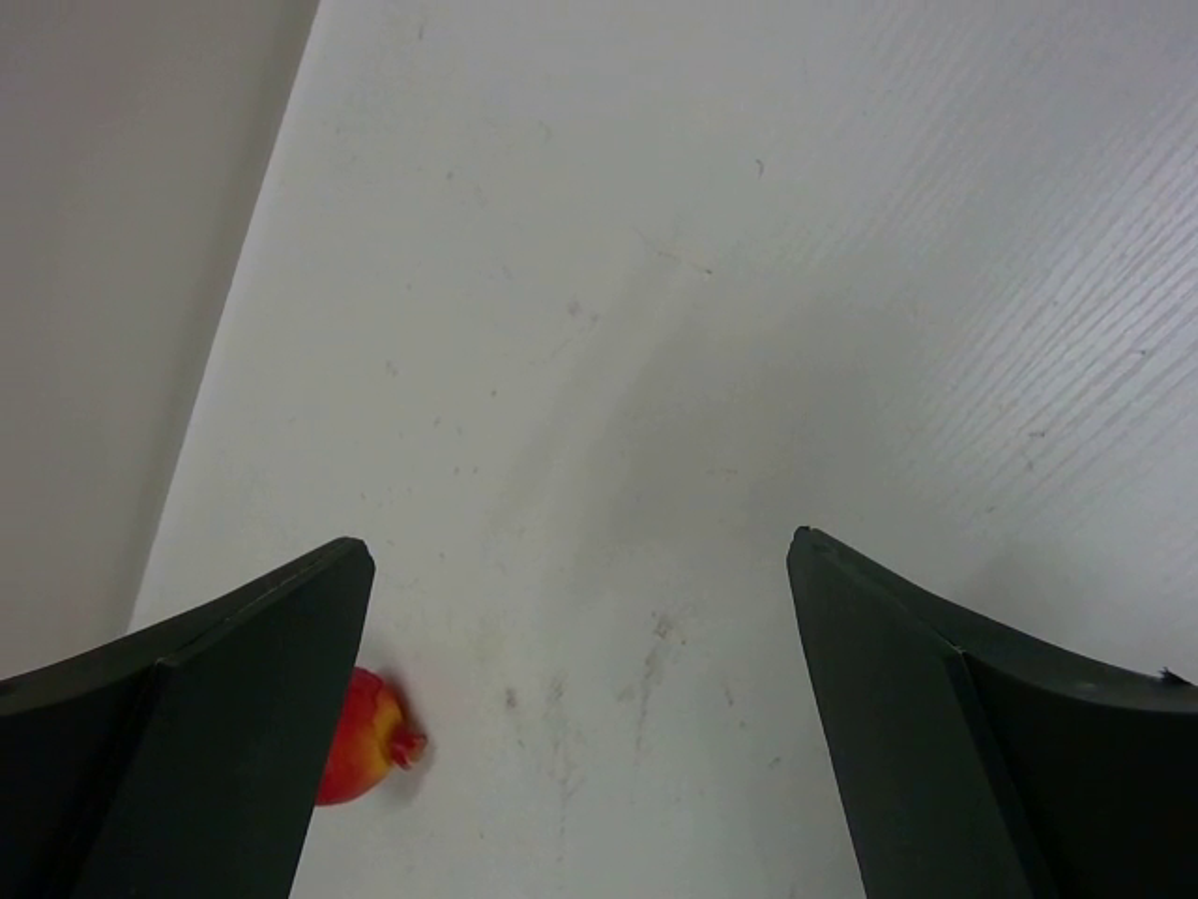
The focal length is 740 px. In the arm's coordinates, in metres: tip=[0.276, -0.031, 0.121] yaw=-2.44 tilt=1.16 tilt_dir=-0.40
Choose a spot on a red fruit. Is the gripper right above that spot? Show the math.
Red fruit: at (371, 740)
Where the gripper would land: (833, 538)
Offset right in the image: about -0.230 m
Offset up in the image: about -0.099 m
Image right, in the arm's axes = (cos(yaw), sin(yaw)) = (cos(-2.44), sin(-2.44)) = (-0.764, -0.645)
Image up, in the arm's axes = (-sin(yaw), cos(yaw)) = (0.645, -0.764)
Move = offset right * image right + offset up * image up = -0.230 * (-0.764, -0.645) + (-0.099) * (0.645, -0.764) = (0.112, 0.224) m
Target = tip + move = (0.276, -0.031) + (0.112, 0.224) = (0.388, 0.193) m
Length of the move = sqrt(0.112^2 + 0.224^2) = 0.250 m
Lined up (within 0.02 m)? 0.250 >= 0.02, so no
